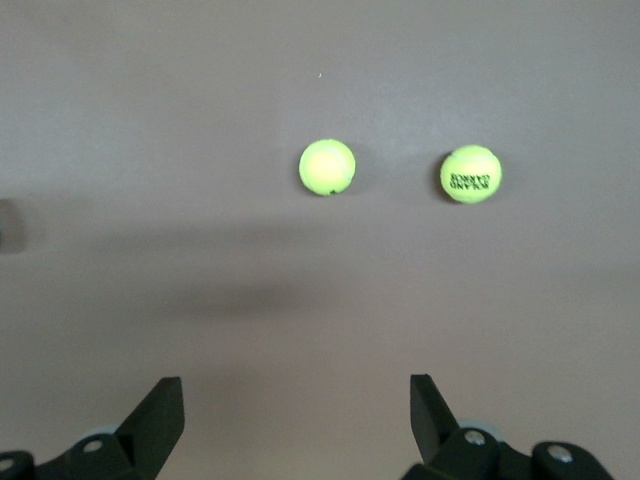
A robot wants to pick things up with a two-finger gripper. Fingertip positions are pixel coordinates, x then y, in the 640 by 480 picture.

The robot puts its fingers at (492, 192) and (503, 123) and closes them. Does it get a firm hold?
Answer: No

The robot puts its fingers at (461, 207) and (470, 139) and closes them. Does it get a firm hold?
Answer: Yes

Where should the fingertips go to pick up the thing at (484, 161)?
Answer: [[464, 210], [470, 137]]

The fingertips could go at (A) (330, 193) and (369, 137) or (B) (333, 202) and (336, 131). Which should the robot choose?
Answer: B

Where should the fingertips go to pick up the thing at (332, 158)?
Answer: [[316, 201], [338, 133]]

